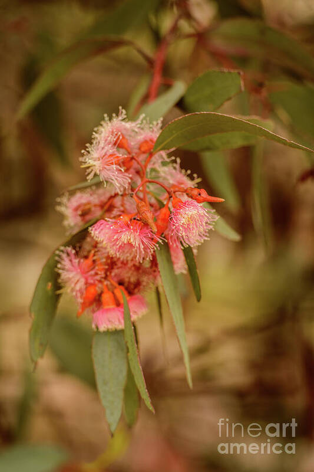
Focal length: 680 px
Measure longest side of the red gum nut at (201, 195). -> From one end to the other, the red gum nut at (201, 195) is roughly 1.9 cm.
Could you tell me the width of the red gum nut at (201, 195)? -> The width of the red gum nut at (201, 195) is 0.7 cm.
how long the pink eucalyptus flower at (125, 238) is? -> The longest measurement of the pink eucalyptus flower at (125, 238) is around 3.3 cm.
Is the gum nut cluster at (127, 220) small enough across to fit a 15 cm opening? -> Yep.
